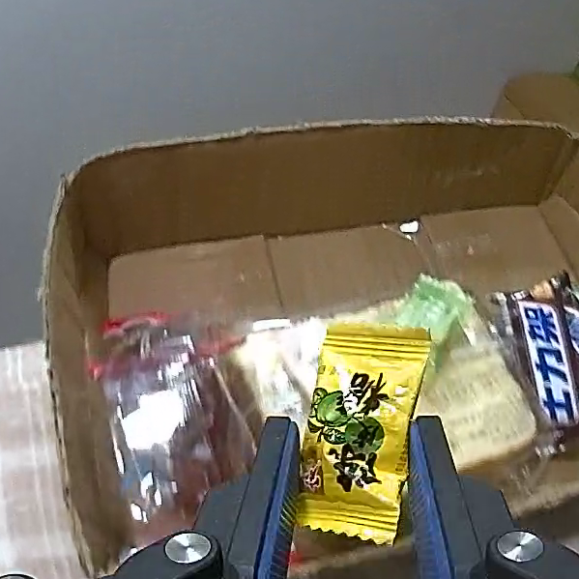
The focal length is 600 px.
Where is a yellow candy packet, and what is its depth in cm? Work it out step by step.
Pixel: (356, 447)
Edge pixels: (341, 535), (381, 325)
Apparent size = √((381 − 341)² + (535 − 325)²) = 214 px
Actual size ≈ 4.7 cm
Distance = focal length × actual size / apparent size = 600 × 4.7 / 214 = 13.2 cm
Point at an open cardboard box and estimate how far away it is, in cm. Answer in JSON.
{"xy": [172, 190], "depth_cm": 25.1}
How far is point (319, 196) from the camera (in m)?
0.281
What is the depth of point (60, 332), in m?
0.187
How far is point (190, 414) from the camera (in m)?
0.170
